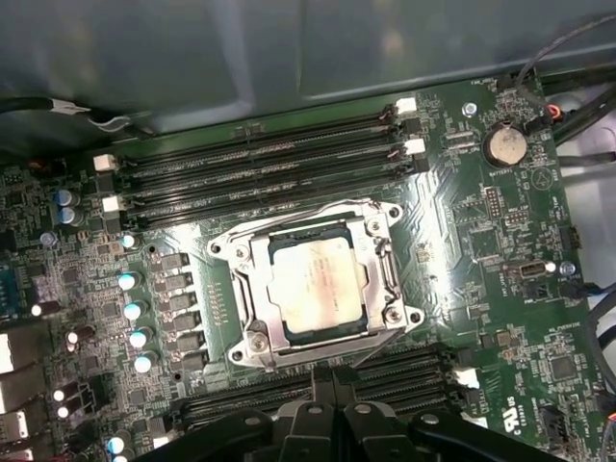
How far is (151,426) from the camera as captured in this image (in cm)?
17.5

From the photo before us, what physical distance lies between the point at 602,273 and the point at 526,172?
0.079m

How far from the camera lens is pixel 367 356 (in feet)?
0.646

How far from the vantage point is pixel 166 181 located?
0.193m

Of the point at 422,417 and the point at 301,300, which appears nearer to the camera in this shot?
the point at 422,417

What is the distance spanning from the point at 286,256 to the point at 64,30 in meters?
0.122

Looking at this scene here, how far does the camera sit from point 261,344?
190 mm

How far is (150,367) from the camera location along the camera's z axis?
0.607ft

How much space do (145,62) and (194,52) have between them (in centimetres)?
1.8

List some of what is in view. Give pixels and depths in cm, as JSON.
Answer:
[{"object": "green motherboard", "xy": [500, 241], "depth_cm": 20.4}, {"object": "cpu cover", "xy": [385, 271], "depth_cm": 19.4}]

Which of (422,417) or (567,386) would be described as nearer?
(422,417)

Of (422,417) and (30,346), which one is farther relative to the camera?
(30,346)

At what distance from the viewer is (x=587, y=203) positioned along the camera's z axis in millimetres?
221

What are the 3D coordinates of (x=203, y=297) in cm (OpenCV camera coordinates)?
(-5.2, 3.2, 19.5)

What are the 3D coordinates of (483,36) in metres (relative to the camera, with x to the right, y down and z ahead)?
(0.077, -0.086, 0.163)

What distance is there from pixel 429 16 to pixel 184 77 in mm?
97

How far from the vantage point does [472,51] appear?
17.7 centimetres

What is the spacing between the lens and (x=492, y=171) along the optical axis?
204mm
